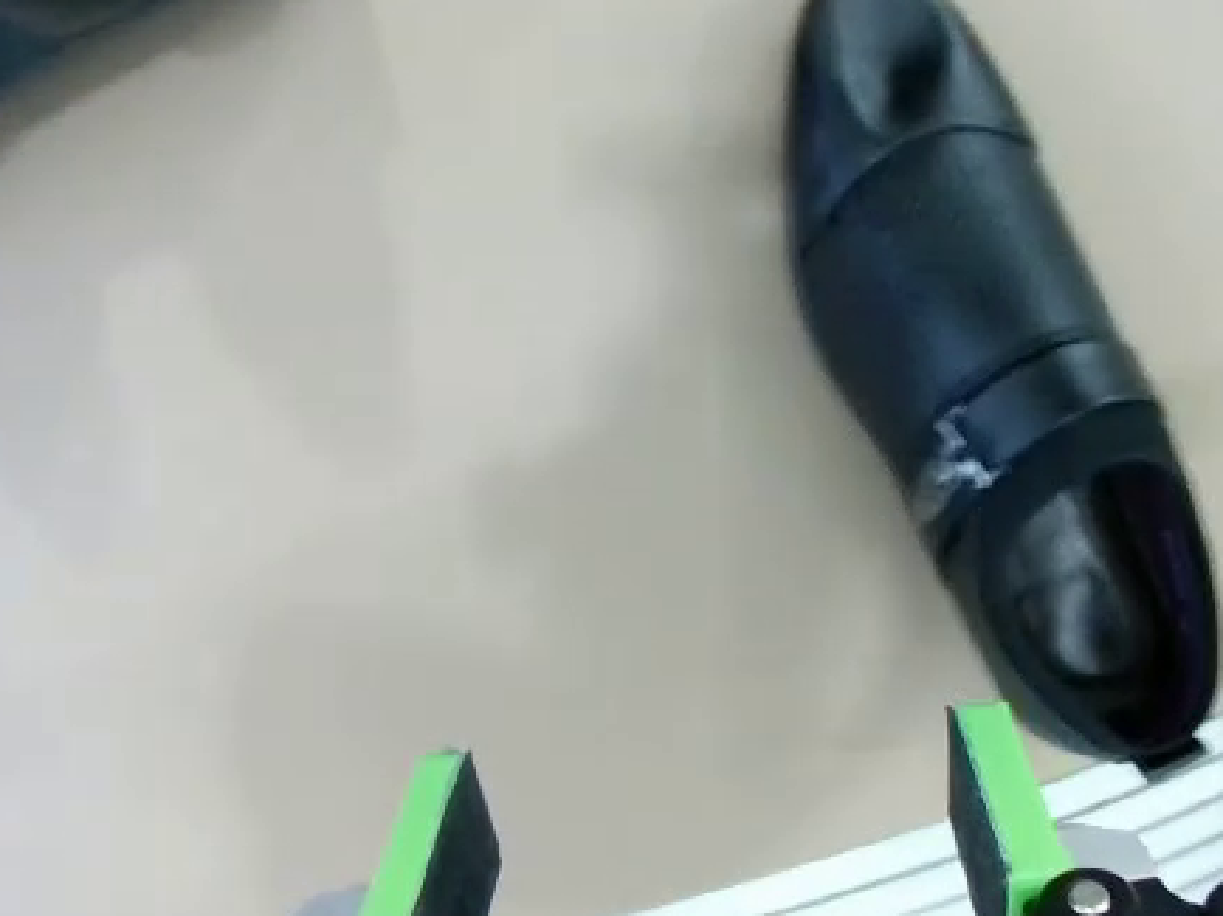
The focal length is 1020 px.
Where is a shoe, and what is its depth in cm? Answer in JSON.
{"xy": [967, 342], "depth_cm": 28.7}
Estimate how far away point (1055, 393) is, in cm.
27.2
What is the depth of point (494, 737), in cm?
37.6
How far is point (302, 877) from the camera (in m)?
0.39
